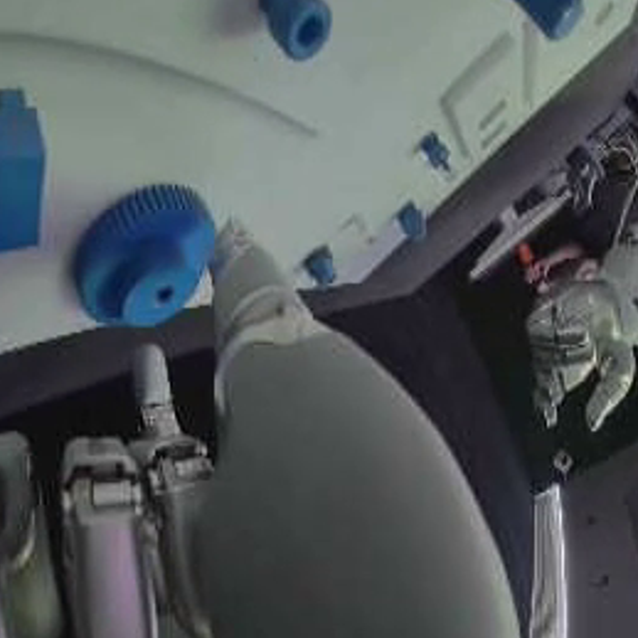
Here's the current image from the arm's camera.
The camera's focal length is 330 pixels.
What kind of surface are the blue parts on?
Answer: A pale, whitish board
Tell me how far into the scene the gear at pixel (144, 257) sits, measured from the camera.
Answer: approximately 0.110 m
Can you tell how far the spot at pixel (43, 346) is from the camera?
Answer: approximately 0.132 m
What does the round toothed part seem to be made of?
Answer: Blue plastic
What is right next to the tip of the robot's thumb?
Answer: A blue toothed wheel is next to the tip of the thumb.
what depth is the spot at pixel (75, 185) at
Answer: approximately 0.085 m
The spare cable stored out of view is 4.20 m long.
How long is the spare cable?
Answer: 4.20 m
